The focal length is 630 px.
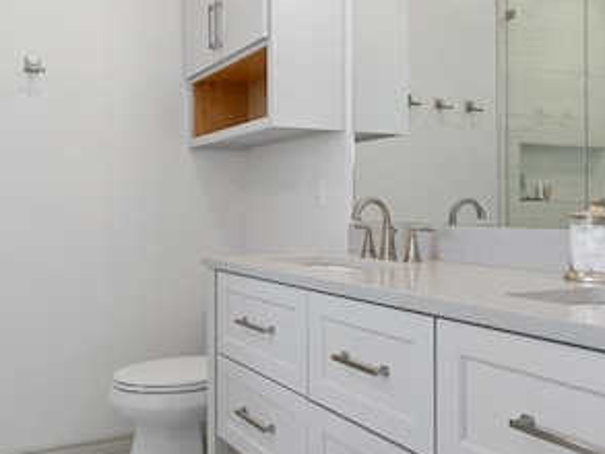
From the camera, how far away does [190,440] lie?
7.40ft

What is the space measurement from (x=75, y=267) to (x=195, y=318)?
577 millimetres

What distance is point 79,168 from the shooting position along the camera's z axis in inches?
97.9

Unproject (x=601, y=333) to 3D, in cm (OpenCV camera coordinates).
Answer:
(35, 13, 79)

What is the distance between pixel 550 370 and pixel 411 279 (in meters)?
0.52

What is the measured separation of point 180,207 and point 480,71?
1.44 meters

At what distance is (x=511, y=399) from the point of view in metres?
0.92

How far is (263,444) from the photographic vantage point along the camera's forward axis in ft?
5.17

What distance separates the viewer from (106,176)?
2.55 meters

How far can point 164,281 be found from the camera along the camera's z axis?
2.69 metres

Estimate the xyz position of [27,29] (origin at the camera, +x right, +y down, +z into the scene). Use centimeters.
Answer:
(-108, -77, 236)

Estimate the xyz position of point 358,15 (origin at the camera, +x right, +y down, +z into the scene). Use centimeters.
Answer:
(18, -72, 214)

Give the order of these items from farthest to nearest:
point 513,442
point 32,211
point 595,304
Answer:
point 32,211, point 595,304, point 513,442

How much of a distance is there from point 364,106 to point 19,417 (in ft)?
5.74

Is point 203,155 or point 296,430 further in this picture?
point 203,155

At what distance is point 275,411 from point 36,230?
139 cm

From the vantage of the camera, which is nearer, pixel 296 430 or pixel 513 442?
pixel 513 442

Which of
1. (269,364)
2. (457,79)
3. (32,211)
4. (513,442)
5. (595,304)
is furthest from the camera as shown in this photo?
(32,211)

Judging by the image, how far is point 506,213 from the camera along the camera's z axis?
169 centimetres

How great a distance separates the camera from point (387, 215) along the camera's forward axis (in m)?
1.88

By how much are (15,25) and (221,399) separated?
1638 mm

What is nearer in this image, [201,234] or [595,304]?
[595,304]

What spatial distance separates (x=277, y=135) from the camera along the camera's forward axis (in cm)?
237
